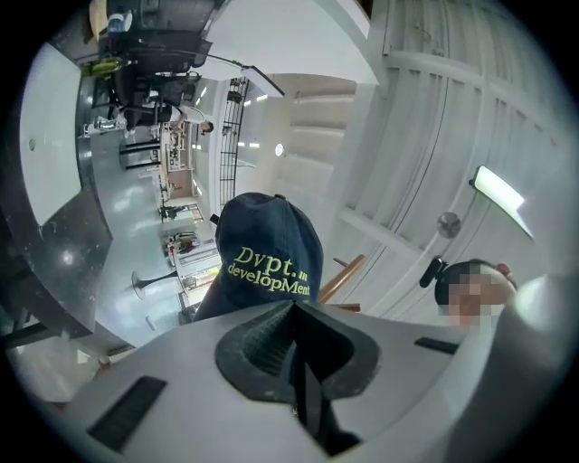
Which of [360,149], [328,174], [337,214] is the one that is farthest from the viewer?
[328,174]

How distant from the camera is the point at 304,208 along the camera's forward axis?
5.981 meters

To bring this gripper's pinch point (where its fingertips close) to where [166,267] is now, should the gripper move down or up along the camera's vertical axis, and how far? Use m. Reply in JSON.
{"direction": "down", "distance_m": 1.214}

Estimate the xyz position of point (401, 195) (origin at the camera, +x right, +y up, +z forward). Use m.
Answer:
(1.159, 0.404, 1.197)

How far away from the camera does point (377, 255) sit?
152.2 centimetres

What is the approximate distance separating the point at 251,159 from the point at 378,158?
6646 mm

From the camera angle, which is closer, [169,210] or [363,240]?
[363,240]

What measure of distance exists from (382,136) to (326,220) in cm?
119.1

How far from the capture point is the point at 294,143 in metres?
5.779

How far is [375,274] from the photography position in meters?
1.576

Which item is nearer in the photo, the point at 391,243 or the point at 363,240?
the point at 391,243

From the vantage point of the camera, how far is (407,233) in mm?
1229

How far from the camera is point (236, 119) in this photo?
15.975ft

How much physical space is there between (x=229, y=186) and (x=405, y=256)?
709.2 centimetres

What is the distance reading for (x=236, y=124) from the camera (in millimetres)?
4969

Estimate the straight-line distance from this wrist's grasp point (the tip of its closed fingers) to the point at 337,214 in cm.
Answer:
162.7

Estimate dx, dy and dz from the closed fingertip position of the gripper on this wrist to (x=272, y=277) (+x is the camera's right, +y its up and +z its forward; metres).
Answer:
(-0.026, 0.012, 0.015)

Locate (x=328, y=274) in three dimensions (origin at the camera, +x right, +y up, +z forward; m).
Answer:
(0.605, -0.670, 2.149)

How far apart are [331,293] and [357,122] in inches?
62.81

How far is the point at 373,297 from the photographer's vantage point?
164.8cm

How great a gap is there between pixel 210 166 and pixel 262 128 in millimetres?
3035

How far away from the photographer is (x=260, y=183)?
7090mm

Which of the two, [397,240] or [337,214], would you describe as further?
[337,214]

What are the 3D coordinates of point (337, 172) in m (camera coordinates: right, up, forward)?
(0.513, 0.688, 1.409)

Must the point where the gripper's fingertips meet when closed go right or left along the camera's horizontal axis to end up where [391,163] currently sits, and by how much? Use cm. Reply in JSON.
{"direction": "right", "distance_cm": 105.5}

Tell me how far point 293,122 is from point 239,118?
99.93 inches

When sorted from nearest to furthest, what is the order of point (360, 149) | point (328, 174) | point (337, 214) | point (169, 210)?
point (360, 149), point (337, 214), point (328, 174), point (169, 210)
